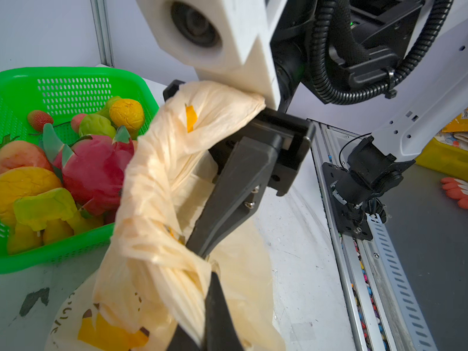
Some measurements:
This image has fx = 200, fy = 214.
Does the right side of the frame lie nearer to the pink dragon fruit at (91, 163) than the left side does?
=> no
If the wrist turned the camera away from the yellow fake fruit at (21, 182), would it be turning right or left?
=> right
